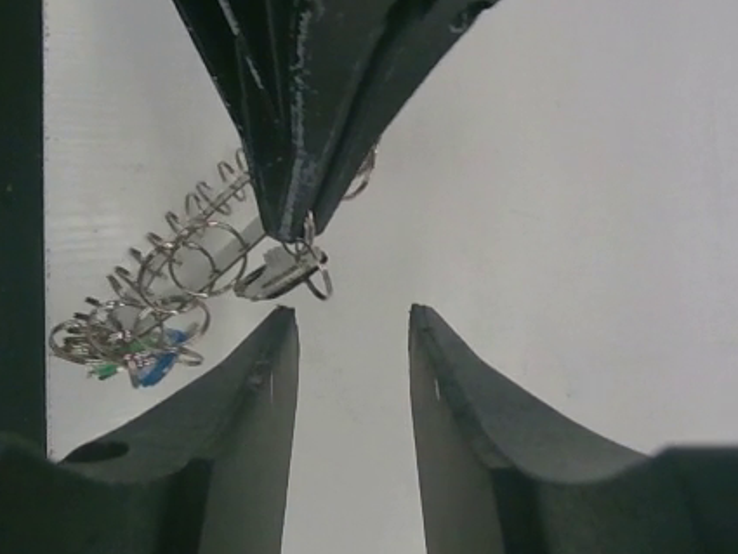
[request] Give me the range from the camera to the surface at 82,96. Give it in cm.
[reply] 32.0 centimetres
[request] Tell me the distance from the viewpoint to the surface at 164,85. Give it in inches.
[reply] 13.2 inches
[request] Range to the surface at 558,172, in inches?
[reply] 17.0 inches
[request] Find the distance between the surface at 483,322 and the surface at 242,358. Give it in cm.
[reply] 30.8 centimetres
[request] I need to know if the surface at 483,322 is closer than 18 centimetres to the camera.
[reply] no
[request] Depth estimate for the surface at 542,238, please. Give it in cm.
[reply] 42.6 centimetres
